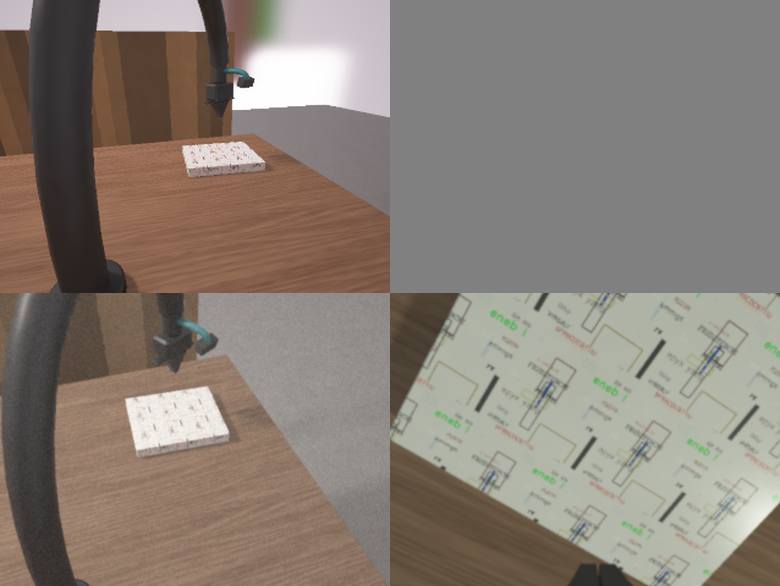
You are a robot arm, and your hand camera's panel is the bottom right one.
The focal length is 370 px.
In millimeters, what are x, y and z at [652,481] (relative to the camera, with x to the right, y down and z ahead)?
(39, 24, 215)

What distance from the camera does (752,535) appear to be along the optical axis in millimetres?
260

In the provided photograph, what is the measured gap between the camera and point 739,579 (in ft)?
0.893

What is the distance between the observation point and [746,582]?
0.895 feet

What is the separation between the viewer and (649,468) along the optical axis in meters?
0.212

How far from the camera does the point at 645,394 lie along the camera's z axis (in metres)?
0.197

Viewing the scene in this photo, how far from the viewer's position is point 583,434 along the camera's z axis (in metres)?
0.204

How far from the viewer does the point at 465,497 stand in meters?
0.245

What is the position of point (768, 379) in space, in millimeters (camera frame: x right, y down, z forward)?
(95, -31, 196)

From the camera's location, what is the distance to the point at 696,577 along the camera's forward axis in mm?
238

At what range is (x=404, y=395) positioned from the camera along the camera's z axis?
0.722ft
